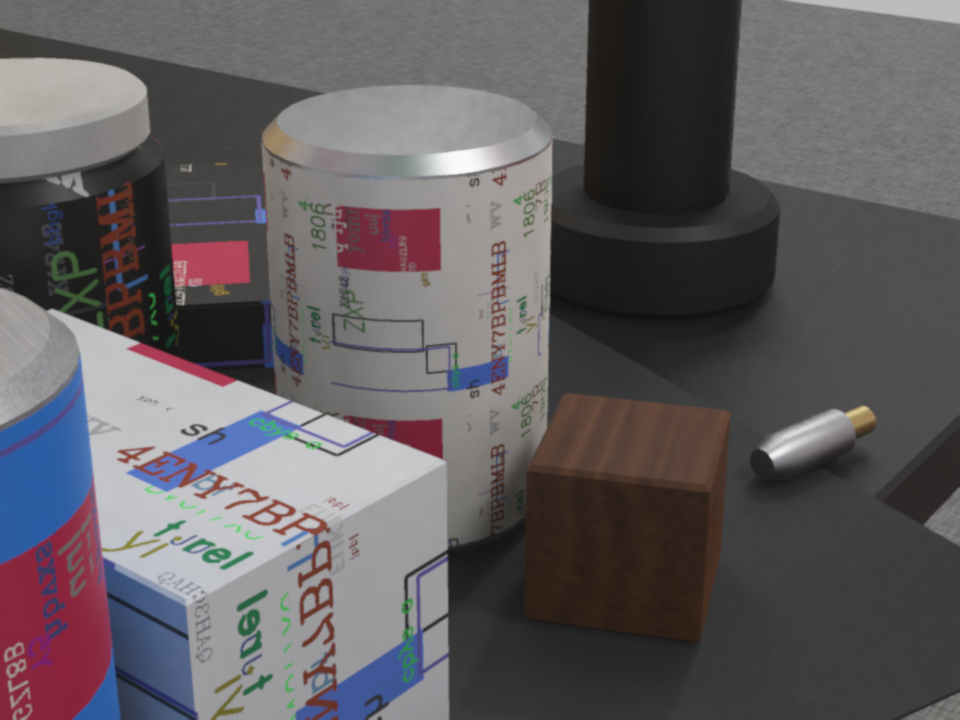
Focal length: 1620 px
real distance the block at (626,516) to the point at (309,449) = 8.5 centimeters
the plug at (810,443) to the block at (626,516) depth separation = 8.3 centimeters
the point at (259,522) depth from viewpoint = 30.7 centimeters
more remote of the point at (916,122) and the can at (418,280) = the point at (916,122)
the point at (922,115) vs the point at (309,449) nearer = the point at (309,449)
farthest of the point at (748,87) and the point at (456,524) = the point at (748,87)
